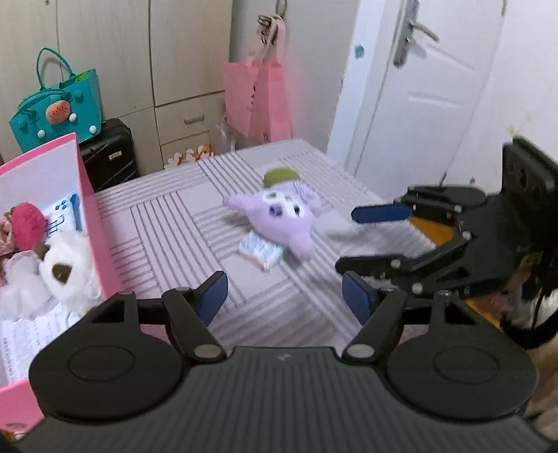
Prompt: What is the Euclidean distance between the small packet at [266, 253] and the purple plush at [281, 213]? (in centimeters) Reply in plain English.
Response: Somewhere around 4.4 centimetres.

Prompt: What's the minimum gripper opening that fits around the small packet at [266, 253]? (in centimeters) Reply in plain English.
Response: 2.6 centimetres

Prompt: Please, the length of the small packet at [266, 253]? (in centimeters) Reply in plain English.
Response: close to 4.5 centimetres

